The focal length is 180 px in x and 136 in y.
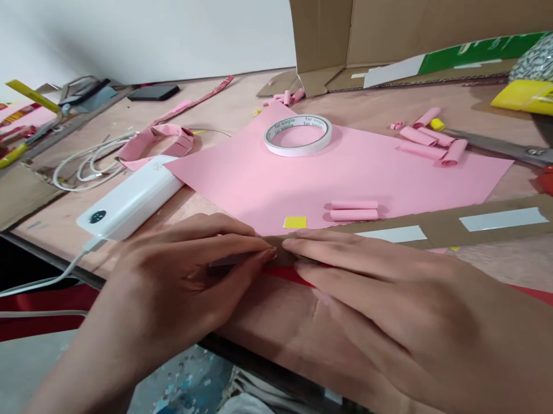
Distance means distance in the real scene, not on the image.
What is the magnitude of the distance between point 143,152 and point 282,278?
373 millimetres

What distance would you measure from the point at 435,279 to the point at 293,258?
0.100m

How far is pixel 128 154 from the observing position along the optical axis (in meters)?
0.322

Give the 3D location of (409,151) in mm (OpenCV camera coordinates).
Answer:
(145, -79, 189)

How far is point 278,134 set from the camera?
0.866 feet

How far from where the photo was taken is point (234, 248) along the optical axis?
0.415ft

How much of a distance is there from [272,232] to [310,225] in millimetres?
38

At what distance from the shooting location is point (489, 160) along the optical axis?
160 millimetres

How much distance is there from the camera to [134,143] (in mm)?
326

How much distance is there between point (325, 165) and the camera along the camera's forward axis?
0.210 m

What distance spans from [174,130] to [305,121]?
23.0 centimetres

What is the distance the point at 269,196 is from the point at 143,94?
1.830ft

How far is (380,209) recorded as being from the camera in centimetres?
16.2

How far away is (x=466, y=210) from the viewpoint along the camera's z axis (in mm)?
139

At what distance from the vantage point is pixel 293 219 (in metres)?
0.179

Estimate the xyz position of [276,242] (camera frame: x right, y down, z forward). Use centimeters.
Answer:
(0.1, 4.4, 16.9)

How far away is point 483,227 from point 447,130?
0.485 feet

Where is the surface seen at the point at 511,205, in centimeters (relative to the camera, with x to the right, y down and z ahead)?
(18.4, -0.2, 13.2)
